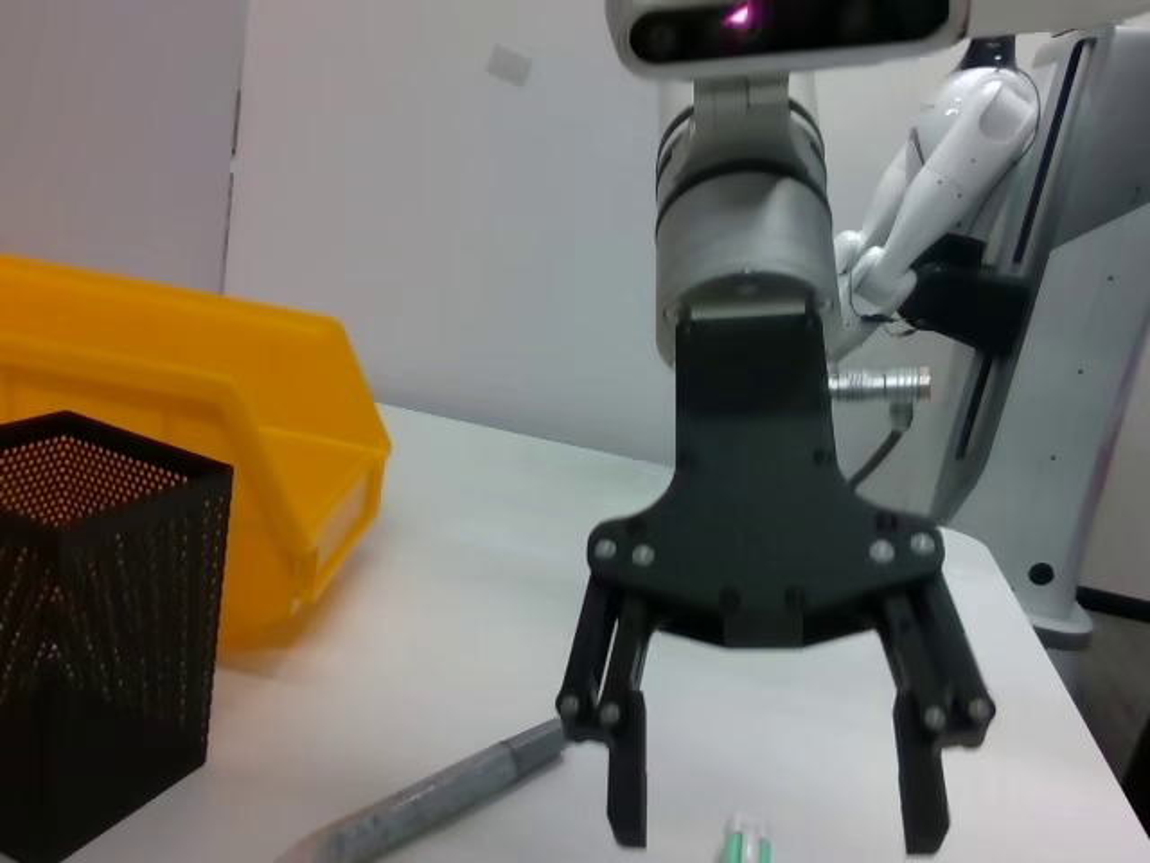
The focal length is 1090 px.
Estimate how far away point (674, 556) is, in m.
0.271
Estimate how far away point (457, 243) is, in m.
0.820
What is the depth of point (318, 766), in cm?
39.0
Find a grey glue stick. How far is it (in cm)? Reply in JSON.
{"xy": [441, 795], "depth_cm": 36.6}
